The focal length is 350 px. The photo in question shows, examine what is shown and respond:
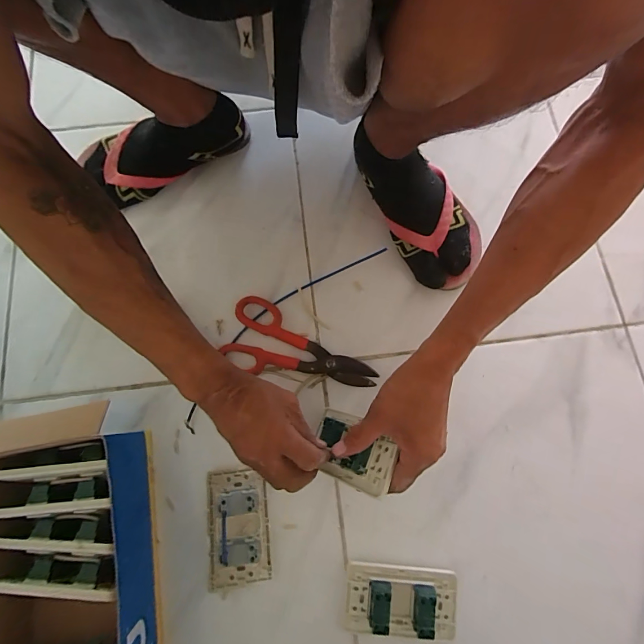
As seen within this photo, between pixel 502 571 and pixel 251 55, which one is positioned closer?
pixel 251 55

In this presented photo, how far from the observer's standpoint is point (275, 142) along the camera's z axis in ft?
1.708

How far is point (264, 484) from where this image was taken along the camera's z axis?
1.327 ft

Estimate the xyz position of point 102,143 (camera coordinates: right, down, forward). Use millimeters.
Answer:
(-297, -242, 476)

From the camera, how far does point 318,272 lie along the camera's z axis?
478 mm

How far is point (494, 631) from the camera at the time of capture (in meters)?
0.375

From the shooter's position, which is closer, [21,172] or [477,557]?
[21,172]

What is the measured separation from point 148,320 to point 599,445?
51.7 centimetres

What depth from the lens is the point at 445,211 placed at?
0.450 meters

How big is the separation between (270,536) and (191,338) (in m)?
0.247

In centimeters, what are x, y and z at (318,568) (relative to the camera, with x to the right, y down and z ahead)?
(-0.3, 27.4, 39.1)

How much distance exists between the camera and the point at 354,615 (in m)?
0.373

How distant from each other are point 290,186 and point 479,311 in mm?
333

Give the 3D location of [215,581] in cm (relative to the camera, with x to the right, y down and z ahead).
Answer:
(-11.1, 27.1, 36.7)

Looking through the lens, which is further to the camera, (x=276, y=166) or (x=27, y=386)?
(x=276, y=166)

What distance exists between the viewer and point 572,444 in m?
0.419

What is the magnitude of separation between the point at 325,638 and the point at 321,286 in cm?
39.6

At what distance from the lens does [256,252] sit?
47.9 centimetres

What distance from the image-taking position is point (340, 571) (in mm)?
389

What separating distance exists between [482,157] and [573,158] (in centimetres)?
29.4

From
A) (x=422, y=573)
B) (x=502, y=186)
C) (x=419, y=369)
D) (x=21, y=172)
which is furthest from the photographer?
(x=502, y=186)

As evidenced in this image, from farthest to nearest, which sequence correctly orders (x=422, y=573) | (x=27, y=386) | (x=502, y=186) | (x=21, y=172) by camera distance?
(x=502, y=186)
(x=27, y=386)
(x=422, y=573)
(x=21, y=172)

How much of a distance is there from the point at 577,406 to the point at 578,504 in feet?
0.362
